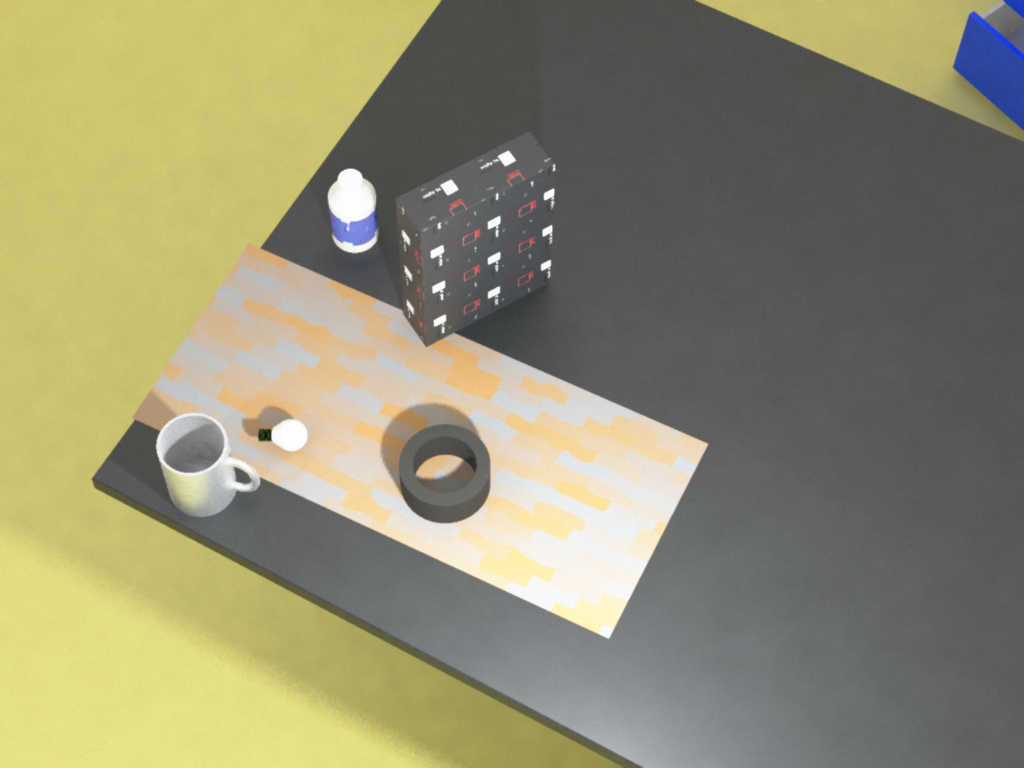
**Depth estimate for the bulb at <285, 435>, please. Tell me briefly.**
About 2.55 meters.

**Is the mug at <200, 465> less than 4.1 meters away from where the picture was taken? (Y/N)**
Y

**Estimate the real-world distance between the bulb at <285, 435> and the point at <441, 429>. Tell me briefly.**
Just about 0.19 meters.

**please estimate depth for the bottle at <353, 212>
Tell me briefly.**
About 2.64 meters.

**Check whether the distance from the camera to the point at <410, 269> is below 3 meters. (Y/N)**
Y

